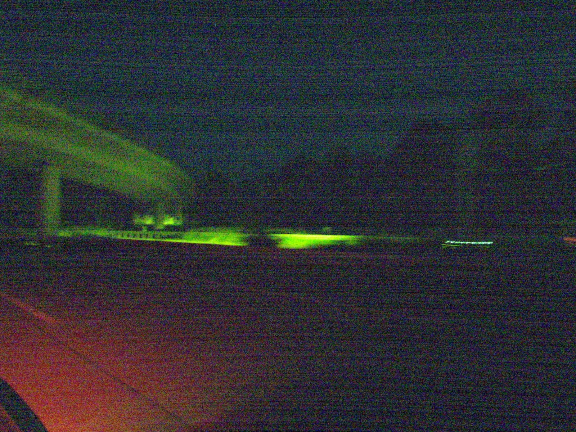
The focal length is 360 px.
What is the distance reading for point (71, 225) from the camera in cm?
6277

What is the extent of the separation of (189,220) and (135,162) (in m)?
42.2

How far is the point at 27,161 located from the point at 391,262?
984 inches

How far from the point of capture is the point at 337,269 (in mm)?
8071

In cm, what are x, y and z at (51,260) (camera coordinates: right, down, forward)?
(-900, 166, 1377)

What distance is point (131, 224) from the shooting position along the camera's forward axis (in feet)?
211

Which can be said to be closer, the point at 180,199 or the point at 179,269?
the point at 179,269

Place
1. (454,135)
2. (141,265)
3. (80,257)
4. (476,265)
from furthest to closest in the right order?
(454,135), (80,257), (141,265), (476,265)

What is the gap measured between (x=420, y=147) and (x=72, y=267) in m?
57.5

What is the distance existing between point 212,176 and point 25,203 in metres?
30.9

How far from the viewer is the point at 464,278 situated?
19.4ft

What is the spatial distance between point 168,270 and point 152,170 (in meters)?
23.4

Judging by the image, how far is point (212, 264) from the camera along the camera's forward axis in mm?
10788

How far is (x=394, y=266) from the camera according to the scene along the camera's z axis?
6.72 m

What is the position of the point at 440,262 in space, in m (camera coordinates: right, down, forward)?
(2.60, 0.78, 6.12)

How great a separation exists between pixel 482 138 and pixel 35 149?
46699 mm

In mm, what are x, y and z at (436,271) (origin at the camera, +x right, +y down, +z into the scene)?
(2576, 948, 6216)

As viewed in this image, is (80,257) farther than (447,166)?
No

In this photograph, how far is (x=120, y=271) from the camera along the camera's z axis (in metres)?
10.6

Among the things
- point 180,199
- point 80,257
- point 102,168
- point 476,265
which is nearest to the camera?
point 476,265

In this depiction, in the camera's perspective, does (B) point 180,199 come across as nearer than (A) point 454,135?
No

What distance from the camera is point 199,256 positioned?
10592 millimetres

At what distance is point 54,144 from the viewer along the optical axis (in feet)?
67.9
